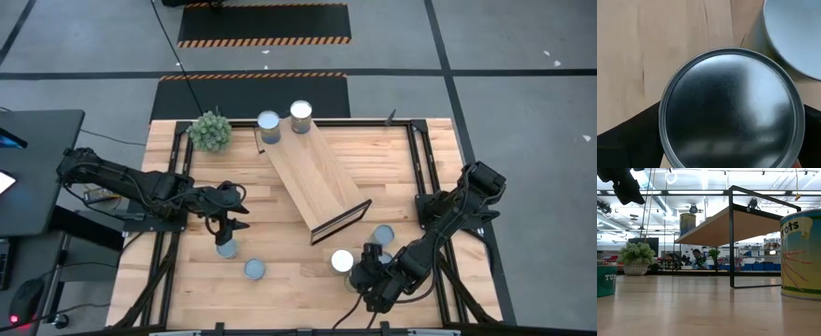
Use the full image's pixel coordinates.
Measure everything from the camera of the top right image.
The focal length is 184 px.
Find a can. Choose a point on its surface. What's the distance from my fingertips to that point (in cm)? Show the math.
Where the fingertips would meet: pixel (729, 105), depth ≈ 10.9 cm
Can: pixel (730, 111), depth ≈ 8.1 cm
Ahead = object depth - fingertip depth = 8.1 - 10.9 = -2.8 cm
Right of the fingertips ≈ -0.2 cm
Down from the fingertips ≈ -0.2 cm
Straight-line distance = sqrt(ahead^2 + right^2 + down^2) = sqrt((-2.8)^2 + (-0.2)^2 + (-0.2)^2) = 2.8 cm
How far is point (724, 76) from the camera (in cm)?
8.3
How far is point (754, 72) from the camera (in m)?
0.083
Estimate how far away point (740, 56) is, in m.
0.084
